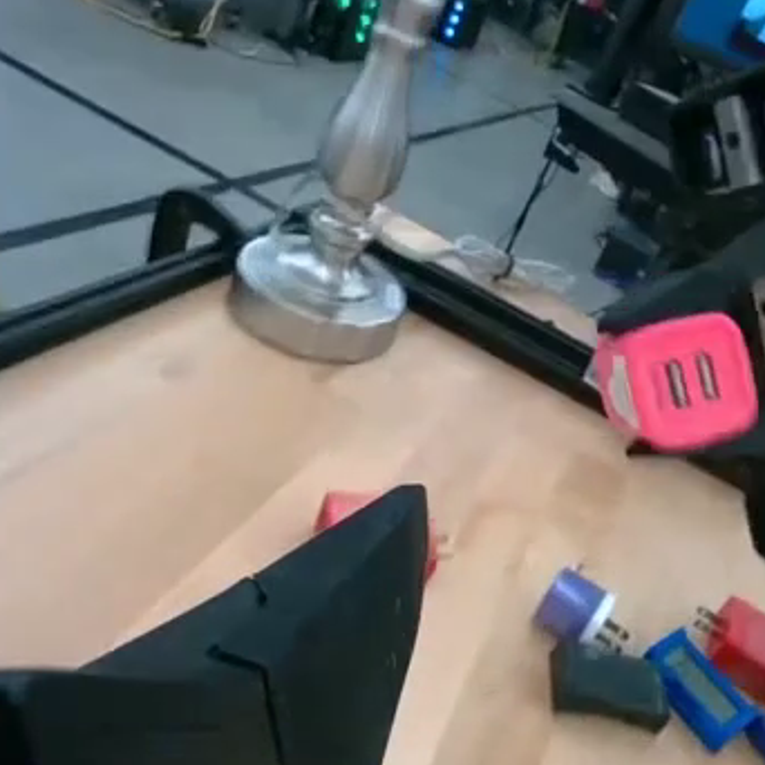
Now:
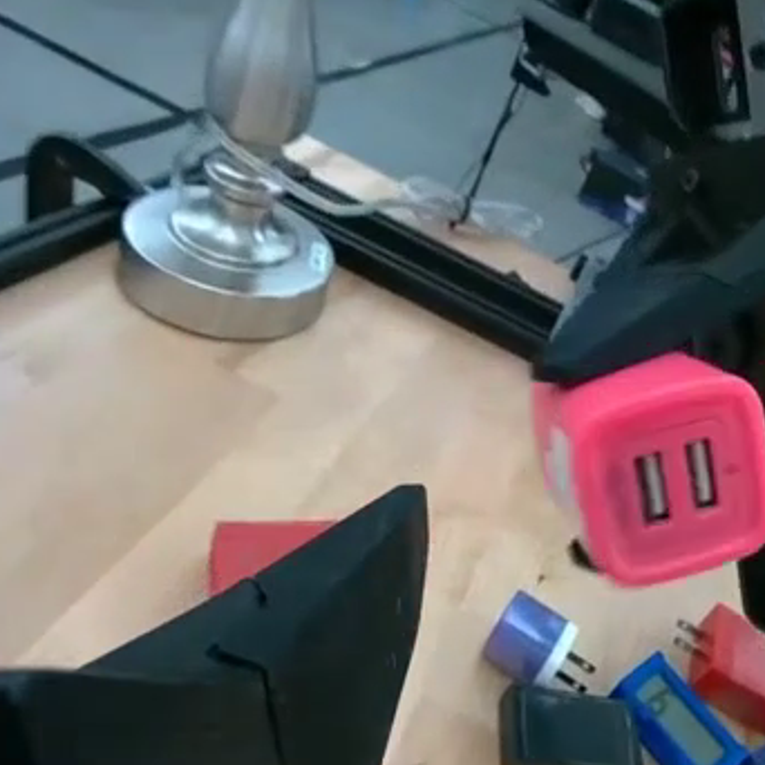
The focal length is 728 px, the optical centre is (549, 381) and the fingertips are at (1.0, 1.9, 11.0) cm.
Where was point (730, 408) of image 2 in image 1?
[721, 333]
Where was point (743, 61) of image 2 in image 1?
[722, 144]
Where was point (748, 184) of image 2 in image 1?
[728, 219]
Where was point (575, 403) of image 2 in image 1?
[626, 339]
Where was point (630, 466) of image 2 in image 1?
[662, 369]
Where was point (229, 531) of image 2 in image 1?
[336, 501]
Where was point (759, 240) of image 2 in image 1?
[736, 248]
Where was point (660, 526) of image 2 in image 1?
[684, 410]
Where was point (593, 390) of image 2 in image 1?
[636, 332]
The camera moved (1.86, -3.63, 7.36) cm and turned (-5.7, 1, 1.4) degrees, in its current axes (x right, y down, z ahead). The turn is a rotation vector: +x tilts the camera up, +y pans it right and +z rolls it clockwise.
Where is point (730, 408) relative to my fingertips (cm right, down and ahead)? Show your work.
Same point in image 1: (721, 333)
Lens distortion: small
Corrected for the turn = (721, 333) rotated by (5.7, -1, -1.4) degrees = (707, 256)
Shift in y = 256 − 408 = -152 px
Pixels from centre = 256 − 381 = -125 px
Depth = (focal length × move down − pixels from centre × move ahead) ÷ shift = (728 × (-3.63) − (-125) × 7.36) ÷ (-152) = (-2642.64 − (-920)) ÷ (-152) = -1722.64 ÷ (-152) = 11.3 cm
Right of the camera = (x − centre x) × depth ÷ focal length = (730 − 549) × 11.3 ÷ 728 = 2.8 cm
Down from the camera = (y − centre y) × depth ÷ focal length = (408 − 381) × 11.3 ÷ 728 = 0.4 cm
Offset = (right, down, depth) − fingertips = (2.8, 0.4, 11.3) − (1.0, 1.9, 11.0) = (1.8, -1.5, 0.3) cm
Between the fingers? maybe
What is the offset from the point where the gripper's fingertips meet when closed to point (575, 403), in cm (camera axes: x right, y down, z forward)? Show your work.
Same point in image 1: (626, 339)
Lens distortion: small
Corrected for the turn = (626, 339) rotated by (5.7, -1, -1.4) degrees = (612, 264)
Shift in y = 264 − 403 = -139 px
Pixels from centre = 264 − 381 = -117 px
Depth = (focal length × move down − pixels from centre × move ahead) ÷ shift = (728 × (-3.63) − (-117) × 7.36) ÷ (-139) = (-2642.64 − (-861.12)) ÷ (-139) = -1781.52 ÷ (-139) = 12.8 cm
Right of the camera = (x − centre x) × depth ÷ focal length = (575 − 549) × 12.8 ÷ 728 = 0.5 cm
Down from the camera = (y − centre y) × depth ÷ focal length = (403 − 381) × 12.8 ÷ 728 = 0.4 cm
Offset = (right, down, depth) − fingertips = (0.5, 0.4, 12.8) − (1.0, 1.9, 11.0) = (-0.5, -1.5, 1.8) cm
Between the fingers? no
